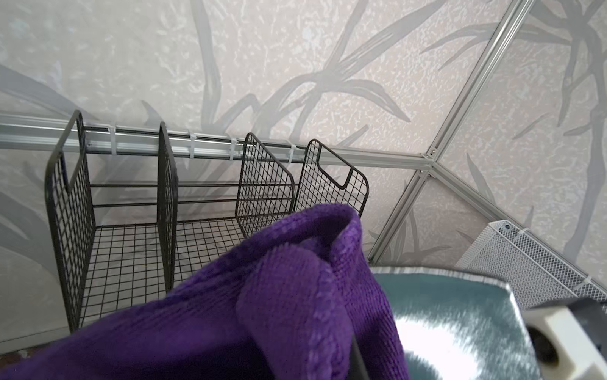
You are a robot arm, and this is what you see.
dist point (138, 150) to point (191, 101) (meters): 0.099
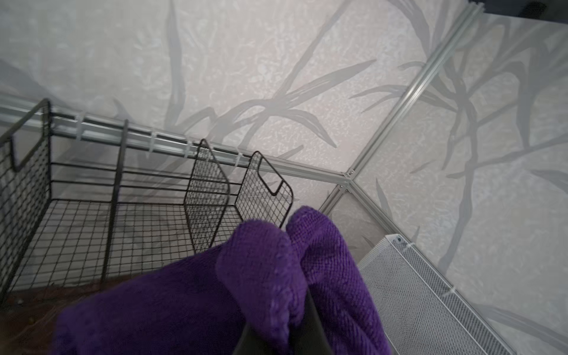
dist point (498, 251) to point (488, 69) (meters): 0.420
